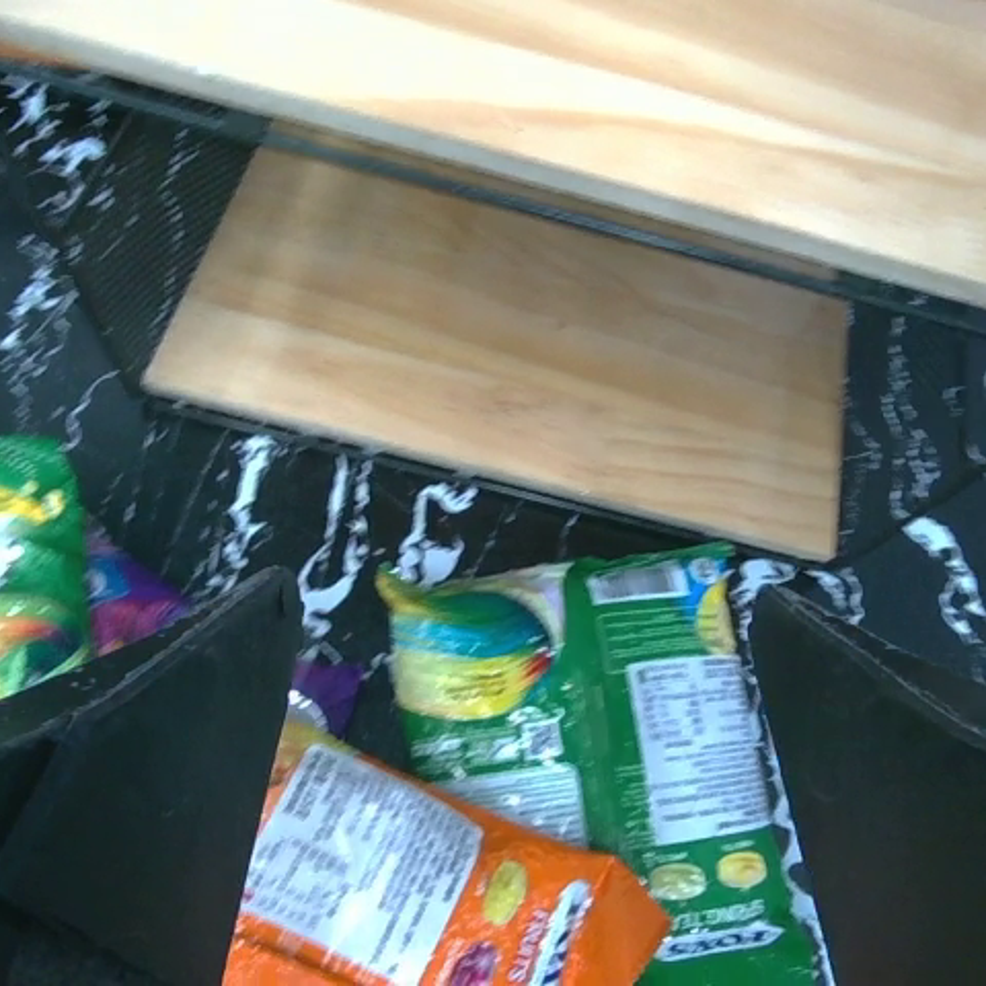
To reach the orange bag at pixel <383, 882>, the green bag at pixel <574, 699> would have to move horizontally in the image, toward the left.
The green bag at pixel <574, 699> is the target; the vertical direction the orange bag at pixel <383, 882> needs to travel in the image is up.
